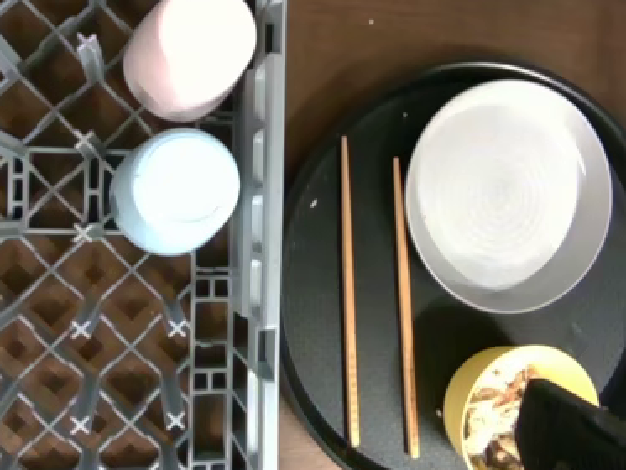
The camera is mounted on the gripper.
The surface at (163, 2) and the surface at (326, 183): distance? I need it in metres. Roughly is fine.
0.19 m

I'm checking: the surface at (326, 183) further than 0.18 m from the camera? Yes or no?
yes

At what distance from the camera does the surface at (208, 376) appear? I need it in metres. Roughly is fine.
0.39 m

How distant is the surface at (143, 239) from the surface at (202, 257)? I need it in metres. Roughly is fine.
0.10 m

